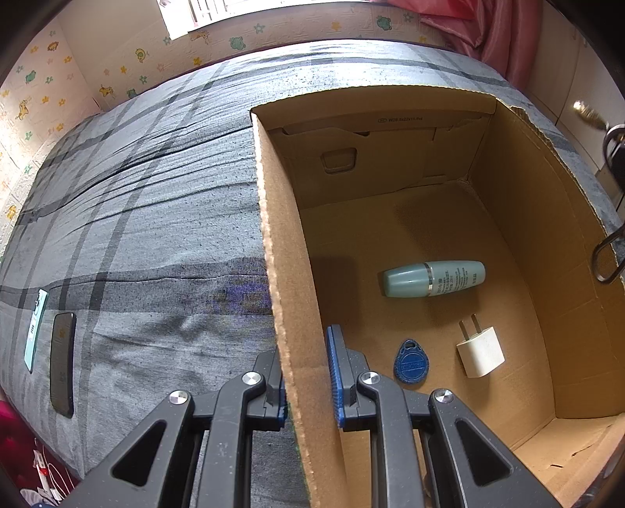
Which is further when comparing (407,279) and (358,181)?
(358,181)

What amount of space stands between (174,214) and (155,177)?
126 millimetres

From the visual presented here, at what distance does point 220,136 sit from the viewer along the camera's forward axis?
33.4 cm

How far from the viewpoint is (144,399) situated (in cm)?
16.3

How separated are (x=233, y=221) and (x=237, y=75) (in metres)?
0.533

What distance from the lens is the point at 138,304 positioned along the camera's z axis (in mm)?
211

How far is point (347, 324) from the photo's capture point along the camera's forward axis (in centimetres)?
17.8

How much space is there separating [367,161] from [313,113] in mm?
68

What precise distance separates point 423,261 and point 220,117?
426 mm

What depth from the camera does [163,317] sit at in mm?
200

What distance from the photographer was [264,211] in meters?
0.092

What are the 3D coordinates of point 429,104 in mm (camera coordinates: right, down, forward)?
(94, -129, 136)

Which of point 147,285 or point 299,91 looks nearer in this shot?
point 147,285

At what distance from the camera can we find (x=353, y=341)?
0.172 m

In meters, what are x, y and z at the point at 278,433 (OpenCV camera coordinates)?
(-0.021, 0.116, 0.142)

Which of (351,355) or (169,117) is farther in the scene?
(169,117)

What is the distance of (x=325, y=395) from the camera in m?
0.086

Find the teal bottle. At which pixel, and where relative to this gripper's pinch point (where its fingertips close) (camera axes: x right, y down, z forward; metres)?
(433,278), offset (0.090, -0.029, 0.026)
